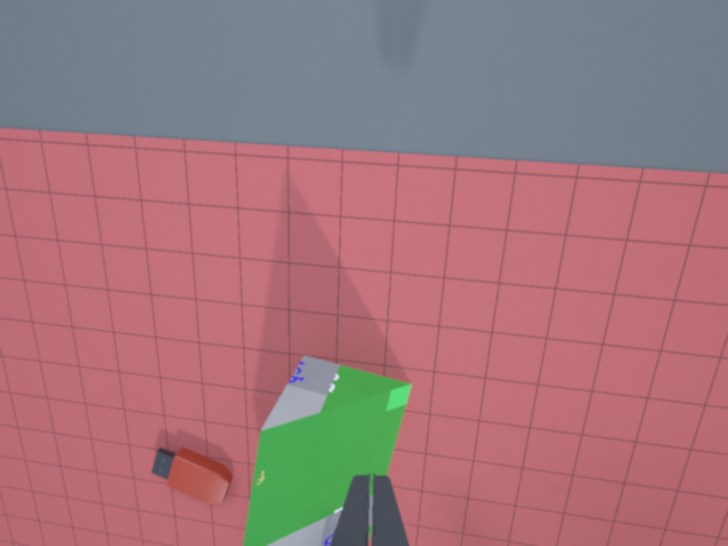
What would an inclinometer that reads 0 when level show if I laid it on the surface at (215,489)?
8°

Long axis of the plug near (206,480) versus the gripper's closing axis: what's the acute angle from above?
20°

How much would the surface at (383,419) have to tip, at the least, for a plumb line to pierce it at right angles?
48°

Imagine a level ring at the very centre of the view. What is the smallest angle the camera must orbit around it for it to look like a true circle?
21°

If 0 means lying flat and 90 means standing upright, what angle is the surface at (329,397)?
90°

